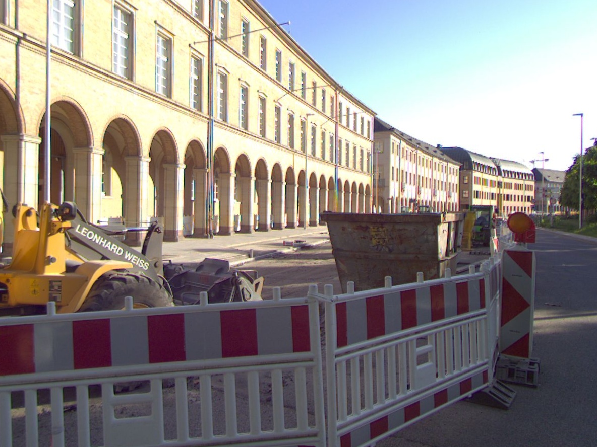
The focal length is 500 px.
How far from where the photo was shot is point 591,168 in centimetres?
5849

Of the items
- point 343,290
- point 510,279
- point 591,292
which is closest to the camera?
point 510,279

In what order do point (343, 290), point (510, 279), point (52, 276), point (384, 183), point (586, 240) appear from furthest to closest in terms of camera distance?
point (384, 183) → point (586, 240) → point (343, 290) → point (510, 279) → point (52, 276)

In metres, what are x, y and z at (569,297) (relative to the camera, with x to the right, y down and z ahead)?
(4.82, 1.27, 9.67)

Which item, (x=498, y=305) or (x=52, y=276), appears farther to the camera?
(x=498, y=305)

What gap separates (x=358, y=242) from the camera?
27.1 feet

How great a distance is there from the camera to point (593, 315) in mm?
8000

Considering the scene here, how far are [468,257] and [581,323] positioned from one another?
32.1ft

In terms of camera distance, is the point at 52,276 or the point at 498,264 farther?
the point at 498,264

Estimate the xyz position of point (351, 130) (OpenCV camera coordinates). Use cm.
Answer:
(589, -1025, 5778)

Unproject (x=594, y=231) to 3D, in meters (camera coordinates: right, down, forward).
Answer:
(16.80, 0.43, 30.82)

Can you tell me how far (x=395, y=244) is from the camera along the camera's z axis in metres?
8.01

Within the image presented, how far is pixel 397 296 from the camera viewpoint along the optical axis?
858 centimetres

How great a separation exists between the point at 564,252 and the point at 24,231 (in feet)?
63.3

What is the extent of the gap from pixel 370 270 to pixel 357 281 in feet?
1.22

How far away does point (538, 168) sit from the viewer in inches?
2563

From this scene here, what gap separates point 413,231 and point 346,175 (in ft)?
161

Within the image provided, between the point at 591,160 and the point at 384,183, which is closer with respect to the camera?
the point at 591,160

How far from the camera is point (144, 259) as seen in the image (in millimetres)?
5324

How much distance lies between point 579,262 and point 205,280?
13855 millimetres

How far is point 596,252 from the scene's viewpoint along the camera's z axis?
773 inches

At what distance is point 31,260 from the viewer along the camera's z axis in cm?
438

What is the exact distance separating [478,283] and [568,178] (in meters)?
72.1
